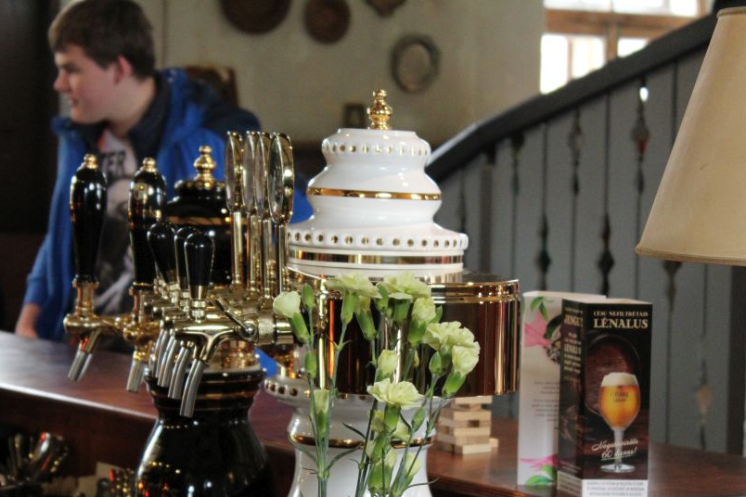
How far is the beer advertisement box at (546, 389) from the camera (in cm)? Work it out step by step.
Endpoints: (562, 292), (551, 486)
Real size ≈ 19.4 cm
Size in pixels = √((562 - 551)² + (486 - 292)²) = 194 px
Focal length ≈ 2760 px
Depth = focal length × real size / size in pixels = 2760 × 19.4 / 194 = 276.0 cm
